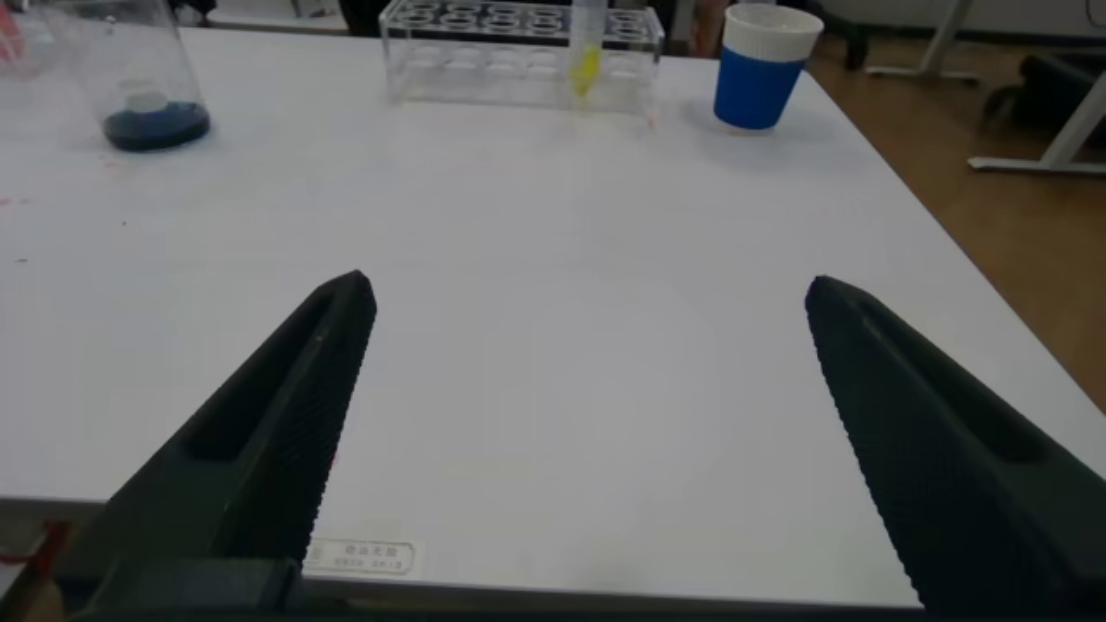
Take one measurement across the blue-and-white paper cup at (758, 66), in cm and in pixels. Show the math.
Physical size ≈ 6.4 cm
Opposite edges: (721, 62), (800, 72)
Apparent size = √((800 - 721)² + (72 - 62)²) = 80 px
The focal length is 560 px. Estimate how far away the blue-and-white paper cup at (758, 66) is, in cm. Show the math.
Depth = focal length · physical size / apparent size = 560 · 6.4 / 80 = 44.8 cm
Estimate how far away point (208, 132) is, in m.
0.452
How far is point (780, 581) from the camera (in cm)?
21.2
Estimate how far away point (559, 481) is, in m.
0.239
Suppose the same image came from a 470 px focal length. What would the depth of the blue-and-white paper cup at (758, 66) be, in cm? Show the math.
Depth = focal length · physical size / apparent size = 470 · 6.4 / 80 = 37.6 cm
